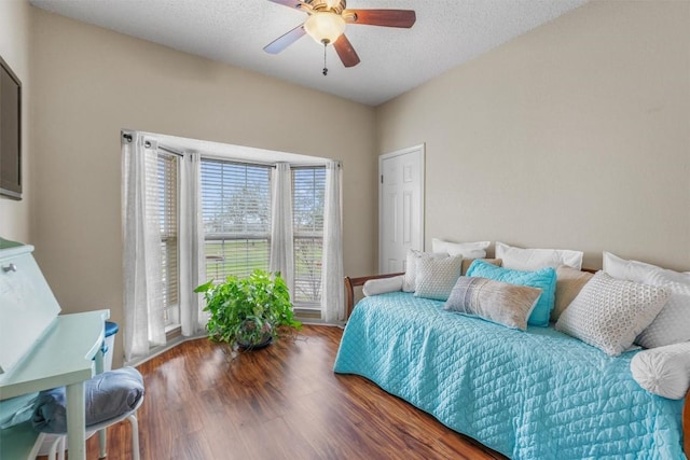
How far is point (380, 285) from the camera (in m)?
2.619
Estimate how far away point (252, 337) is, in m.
2.853
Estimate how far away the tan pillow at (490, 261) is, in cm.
248.6
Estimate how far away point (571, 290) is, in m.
1.871
